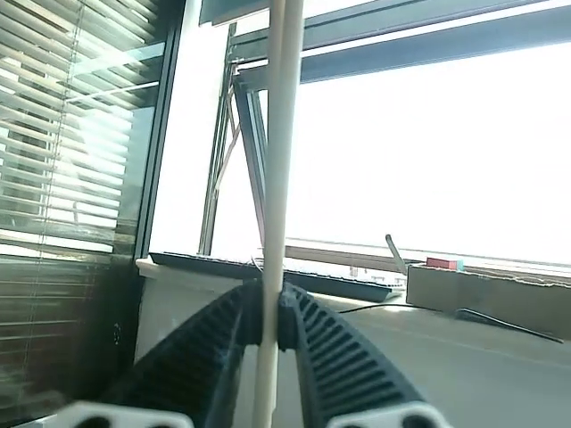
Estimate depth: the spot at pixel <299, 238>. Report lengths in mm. about 1092 millimeters
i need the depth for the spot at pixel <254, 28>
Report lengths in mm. about 915 millimeters
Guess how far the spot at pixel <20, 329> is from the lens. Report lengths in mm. about 650 millimeters
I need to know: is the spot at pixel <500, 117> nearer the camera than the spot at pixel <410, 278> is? no
